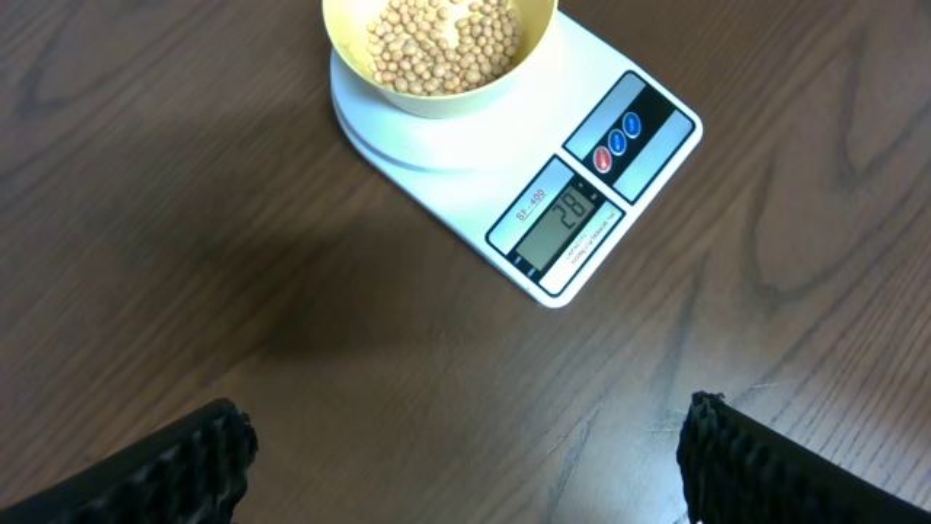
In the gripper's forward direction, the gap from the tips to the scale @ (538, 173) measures 8 inches.
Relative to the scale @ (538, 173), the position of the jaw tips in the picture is lower.
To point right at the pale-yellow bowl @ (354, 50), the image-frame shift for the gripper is up.
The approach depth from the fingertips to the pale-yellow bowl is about 8 inches.
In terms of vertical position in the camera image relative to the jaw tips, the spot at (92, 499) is further down.
